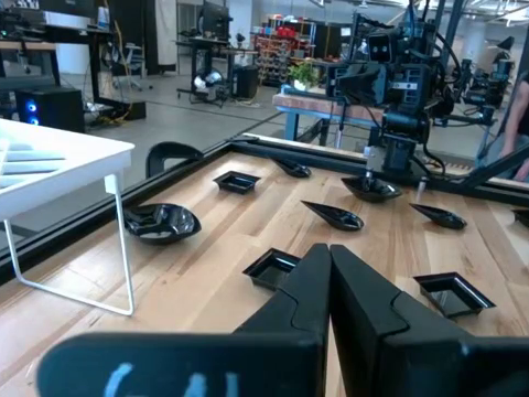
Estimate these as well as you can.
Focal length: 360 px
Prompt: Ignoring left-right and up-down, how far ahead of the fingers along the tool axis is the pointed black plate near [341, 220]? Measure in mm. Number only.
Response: 394

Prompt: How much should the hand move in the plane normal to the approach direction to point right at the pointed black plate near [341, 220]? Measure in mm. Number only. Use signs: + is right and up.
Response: 48, -151

